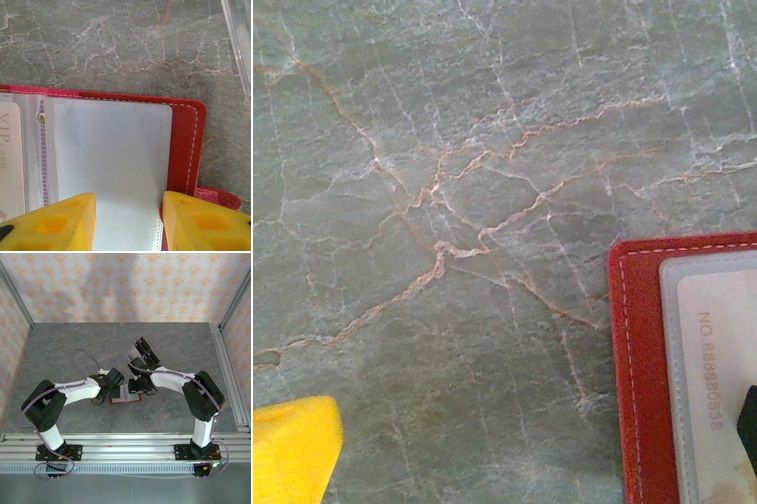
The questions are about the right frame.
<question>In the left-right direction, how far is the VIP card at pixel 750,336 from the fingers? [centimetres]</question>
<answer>4.8 cm to the right</answer>
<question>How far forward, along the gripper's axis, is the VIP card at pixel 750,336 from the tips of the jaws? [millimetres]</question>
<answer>8 mm</answer>
